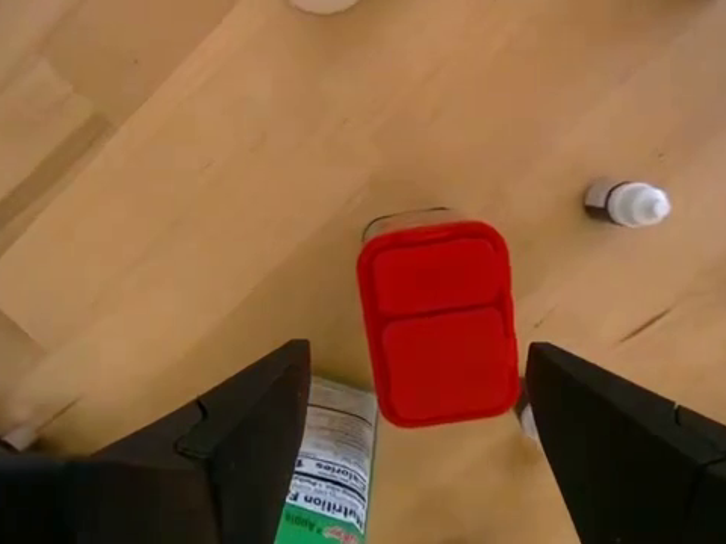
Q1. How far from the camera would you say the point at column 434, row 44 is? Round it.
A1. 22 centimetres

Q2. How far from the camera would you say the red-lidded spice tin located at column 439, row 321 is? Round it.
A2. 15 centimetres

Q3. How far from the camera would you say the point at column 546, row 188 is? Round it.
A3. 23 centimetres

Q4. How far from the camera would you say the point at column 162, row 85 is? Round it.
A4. 22 centimetres

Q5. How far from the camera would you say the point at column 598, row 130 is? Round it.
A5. 22 centimetres

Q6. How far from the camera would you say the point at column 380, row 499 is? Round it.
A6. 26 centimetres

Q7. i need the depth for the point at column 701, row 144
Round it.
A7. 22 centimetres

